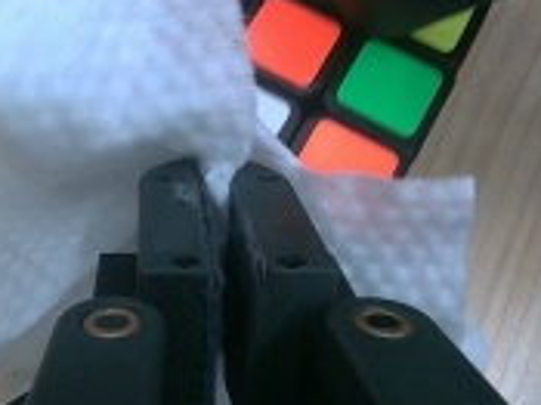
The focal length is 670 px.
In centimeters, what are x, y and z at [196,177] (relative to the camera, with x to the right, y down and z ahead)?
(-0.9, -0.3, 8.3)

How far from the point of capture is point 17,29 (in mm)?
85

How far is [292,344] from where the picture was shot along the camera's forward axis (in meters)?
0.07

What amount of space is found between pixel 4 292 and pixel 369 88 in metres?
0.07

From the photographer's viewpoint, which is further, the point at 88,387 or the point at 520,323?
the point at 520,323

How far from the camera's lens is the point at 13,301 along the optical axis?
0.10m

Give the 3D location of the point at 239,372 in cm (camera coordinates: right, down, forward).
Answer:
(-0.3, 1.7, 6.9)

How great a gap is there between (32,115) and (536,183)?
137 mm

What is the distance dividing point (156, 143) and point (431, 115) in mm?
51

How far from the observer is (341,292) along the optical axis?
0.212 ft

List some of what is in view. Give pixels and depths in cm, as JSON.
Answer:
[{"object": "wipe", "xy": [78, 41], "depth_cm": 8.4}]

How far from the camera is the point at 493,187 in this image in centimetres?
18.0

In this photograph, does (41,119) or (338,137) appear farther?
(338,137)

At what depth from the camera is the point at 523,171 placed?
0.18 metres

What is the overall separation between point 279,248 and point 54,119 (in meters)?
0.04

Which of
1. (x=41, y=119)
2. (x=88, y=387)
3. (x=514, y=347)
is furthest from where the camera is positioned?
(x=514, y=347)

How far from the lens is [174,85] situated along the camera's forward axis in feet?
0.28

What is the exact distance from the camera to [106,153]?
8.6 cm
